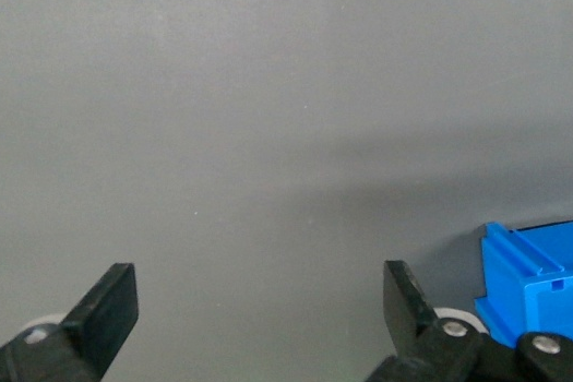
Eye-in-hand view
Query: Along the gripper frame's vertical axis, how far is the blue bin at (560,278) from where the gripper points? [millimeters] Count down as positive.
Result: 119
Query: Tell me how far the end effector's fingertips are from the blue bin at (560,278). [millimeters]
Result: 418
